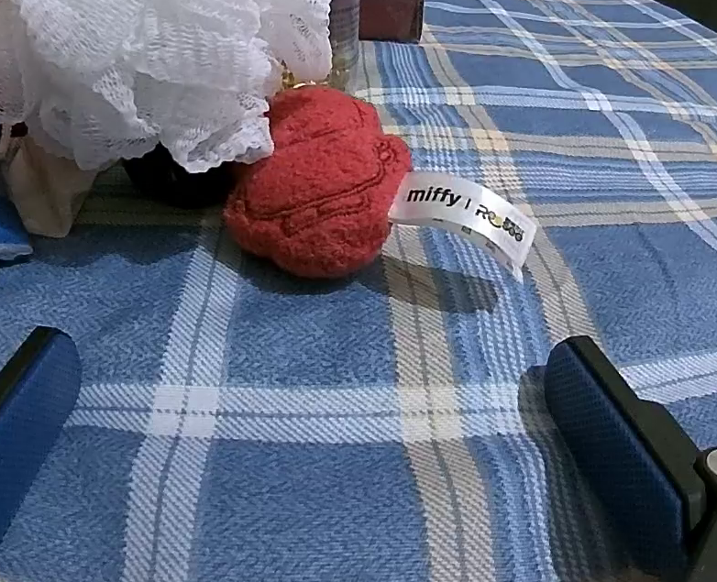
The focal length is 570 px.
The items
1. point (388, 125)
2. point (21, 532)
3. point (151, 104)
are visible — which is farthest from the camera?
point (388, 125)

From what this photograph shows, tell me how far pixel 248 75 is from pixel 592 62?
9.58 inches

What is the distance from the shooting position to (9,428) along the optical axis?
0.077 meters

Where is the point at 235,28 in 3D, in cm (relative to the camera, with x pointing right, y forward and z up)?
(-2.3, 9.8, 5.0)

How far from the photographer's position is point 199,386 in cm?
10.6

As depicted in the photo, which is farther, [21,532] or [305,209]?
[305,209]

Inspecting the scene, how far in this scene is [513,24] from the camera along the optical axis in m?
0.319

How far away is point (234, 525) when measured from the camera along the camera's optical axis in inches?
3.33

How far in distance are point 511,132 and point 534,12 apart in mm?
225

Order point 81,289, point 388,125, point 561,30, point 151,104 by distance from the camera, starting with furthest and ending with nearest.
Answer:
point 561,30 → point 388,125 → point 81,289 → point 151,104

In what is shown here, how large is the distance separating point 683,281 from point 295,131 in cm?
11.2

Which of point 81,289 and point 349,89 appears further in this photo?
point 349,89

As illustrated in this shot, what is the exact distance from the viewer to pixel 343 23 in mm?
180

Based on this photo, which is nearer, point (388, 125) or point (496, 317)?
point (496, 317)

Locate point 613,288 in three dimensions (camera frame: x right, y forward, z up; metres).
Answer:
(0.066, 0.136, -0.002)

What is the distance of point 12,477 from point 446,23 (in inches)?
12.46

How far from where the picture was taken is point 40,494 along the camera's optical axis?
0.272 ft

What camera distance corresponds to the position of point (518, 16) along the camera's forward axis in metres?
0.338

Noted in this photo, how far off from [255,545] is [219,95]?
84mm

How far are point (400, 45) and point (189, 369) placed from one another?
21.6 cm

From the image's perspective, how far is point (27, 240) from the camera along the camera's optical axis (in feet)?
0.409

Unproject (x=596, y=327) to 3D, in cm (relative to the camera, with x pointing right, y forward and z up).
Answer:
(5.6, 12.5, -1.0)

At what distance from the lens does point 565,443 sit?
4.00 inches
